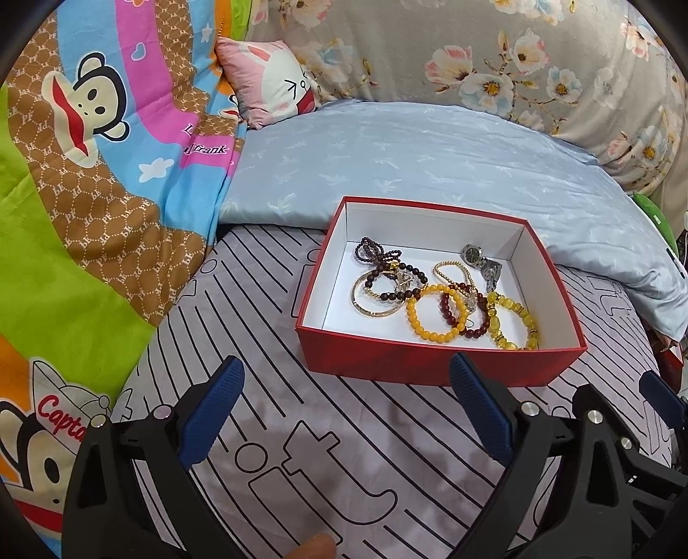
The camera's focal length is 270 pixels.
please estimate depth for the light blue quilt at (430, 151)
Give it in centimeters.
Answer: ~48.5 centimeters
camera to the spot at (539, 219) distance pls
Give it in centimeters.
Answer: ~31.0 centimeters
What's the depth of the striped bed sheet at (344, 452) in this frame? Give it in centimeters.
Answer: ~16.2 centimeters
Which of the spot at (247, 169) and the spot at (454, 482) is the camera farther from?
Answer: the spot at (247, 169)
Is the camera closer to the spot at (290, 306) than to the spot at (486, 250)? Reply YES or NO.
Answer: YES
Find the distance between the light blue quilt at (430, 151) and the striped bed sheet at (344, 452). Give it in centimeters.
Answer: ~53.9 centimeters
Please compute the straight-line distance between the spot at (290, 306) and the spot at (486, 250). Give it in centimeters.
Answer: ~24.4 centimeters
